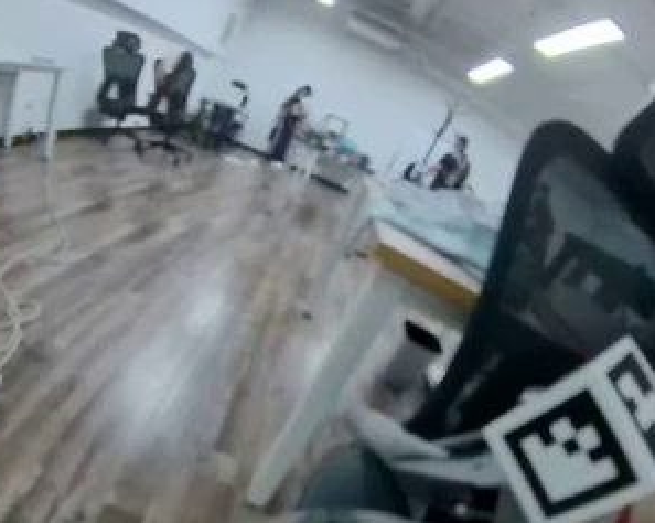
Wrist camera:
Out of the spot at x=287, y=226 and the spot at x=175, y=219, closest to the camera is the spot at x=175, y=219.
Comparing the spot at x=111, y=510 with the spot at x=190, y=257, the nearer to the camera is the spot at x=111, y=510.
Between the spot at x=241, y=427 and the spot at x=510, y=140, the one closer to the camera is the spot at x=241, y=427.
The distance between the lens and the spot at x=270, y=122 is 5.65 metres.
